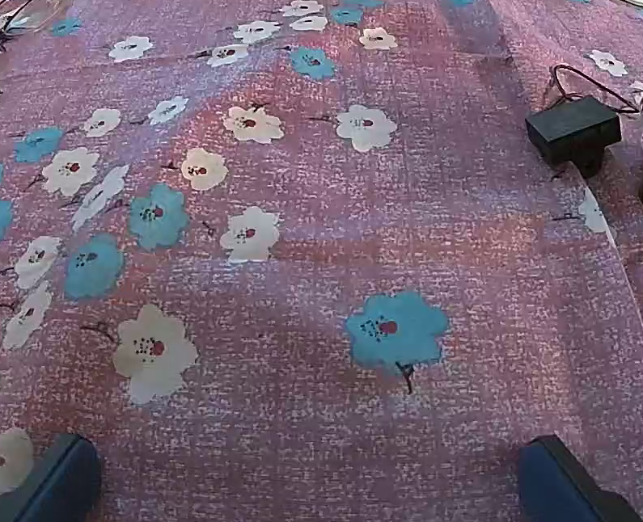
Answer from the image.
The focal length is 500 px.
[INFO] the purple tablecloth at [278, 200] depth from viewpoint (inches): 6.1
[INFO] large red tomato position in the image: not in this picture
